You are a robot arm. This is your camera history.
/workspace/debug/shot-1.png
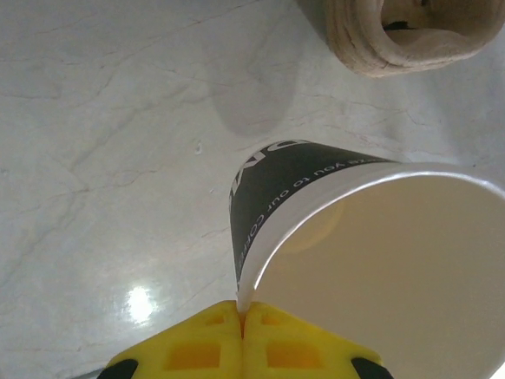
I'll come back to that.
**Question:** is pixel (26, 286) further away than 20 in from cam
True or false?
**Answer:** false

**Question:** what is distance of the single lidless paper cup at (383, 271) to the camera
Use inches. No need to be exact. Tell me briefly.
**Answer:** 6 in.

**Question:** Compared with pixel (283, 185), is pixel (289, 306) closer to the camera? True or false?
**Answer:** false

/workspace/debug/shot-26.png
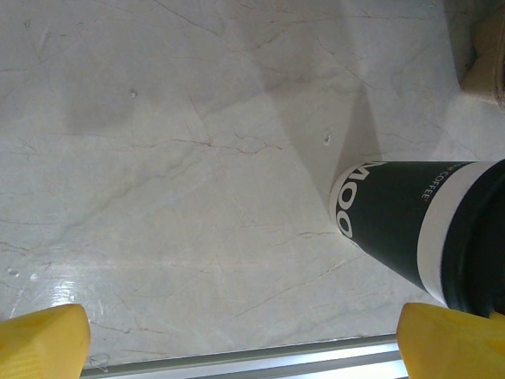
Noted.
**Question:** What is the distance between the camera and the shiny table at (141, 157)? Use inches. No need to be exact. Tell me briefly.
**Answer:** About 8 in from the camera.

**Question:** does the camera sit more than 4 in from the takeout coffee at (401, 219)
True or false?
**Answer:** true

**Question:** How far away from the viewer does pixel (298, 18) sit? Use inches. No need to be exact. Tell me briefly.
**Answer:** I'd estimate 9 in.

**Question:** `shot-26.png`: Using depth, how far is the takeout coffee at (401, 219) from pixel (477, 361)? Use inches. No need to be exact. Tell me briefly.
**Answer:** About 5 in, straight-line.

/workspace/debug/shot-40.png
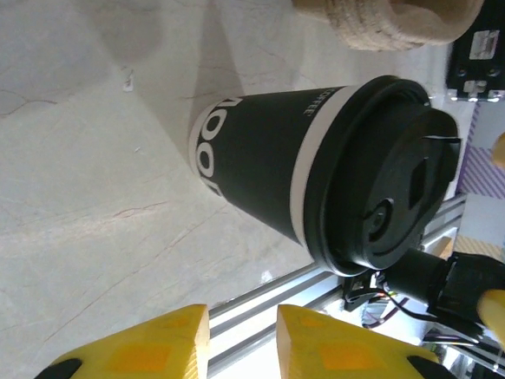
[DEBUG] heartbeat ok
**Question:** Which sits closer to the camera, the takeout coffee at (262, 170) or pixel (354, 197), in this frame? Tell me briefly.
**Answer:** That would be pixel (354, 197).

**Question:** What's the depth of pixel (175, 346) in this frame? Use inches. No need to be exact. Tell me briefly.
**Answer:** Roughly 3 in from the viewpoint.

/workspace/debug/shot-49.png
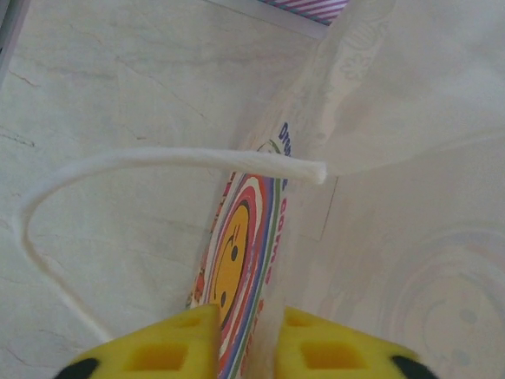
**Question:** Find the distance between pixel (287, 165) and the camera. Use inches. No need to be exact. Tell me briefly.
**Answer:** Roughly 3 in from the viewpoint.

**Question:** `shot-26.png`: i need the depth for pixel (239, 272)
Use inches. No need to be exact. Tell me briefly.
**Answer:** Looks like 10 in.

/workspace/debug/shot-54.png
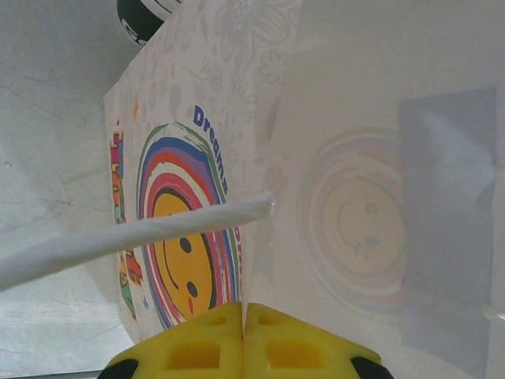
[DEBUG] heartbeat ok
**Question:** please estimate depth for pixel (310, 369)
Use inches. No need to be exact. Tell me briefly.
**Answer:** Somewhere near 2 in.

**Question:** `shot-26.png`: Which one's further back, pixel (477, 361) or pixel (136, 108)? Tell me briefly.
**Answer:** That's pixel (136, 108).

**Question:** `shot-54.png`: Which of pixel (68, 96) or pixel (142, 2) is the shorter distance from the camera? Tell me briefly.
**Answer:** Pixel (142, 2) is in front.

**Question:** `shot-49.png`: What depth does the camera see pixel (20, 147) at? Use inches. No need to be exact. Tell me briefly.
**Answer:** Approximately 12 in.

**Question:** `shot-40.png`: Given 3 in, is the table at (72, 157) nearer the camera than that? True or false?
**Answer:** false

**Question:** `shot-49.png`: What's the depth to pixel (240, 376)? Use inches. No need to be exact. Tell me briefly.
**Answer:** Somewhere near 3 in.

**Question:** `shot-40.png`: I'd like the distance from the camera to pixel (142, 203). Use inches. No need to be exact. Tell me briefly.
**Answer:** I'd say 8 in.

